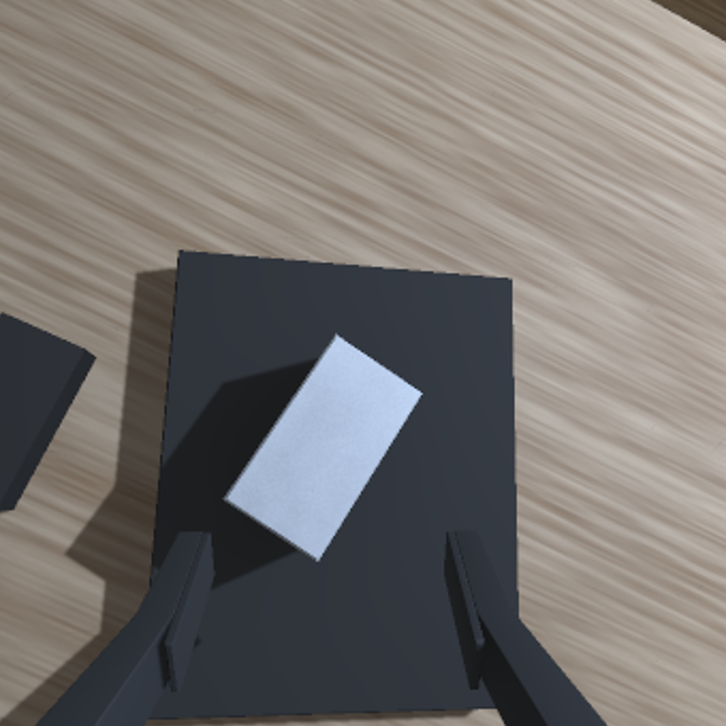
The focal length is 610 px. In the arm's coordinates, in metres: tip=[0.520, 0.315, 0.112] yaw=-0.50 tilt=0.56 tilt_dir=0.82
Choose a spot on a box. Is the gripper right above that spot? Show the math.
Box: at (391, 541)
Going straight down, the gripper lands at: (315, 539)
Error right in the picture ≈ 0.035 m
Error up in the picture ≈ -0.005 m
Picture right, in the arm's axes = (cos(yaw), sin(yaw)) = (cos(-0.50), sin(-0.50)) = (0.878, -0.479)
Picture up, in the arm's axes = (-sin(yaw), cos(yaw)) = (0.479, 0.878)
Move = error right × picture right + error up × picture up = 0.035 × (0.878, -0.479) + (-0.005) × (0.479, 0.878) = (0.028, -0.021) m
New position = tip + move = (0.520, 0.315) + (0.028, -0.021) = (0.548, 0.294) m
Distance to move = √(0.028² + (-0.021)²) = 0.035 m
Lined up (within 0.02 m)? 0.035 ≥ 0.02, so no
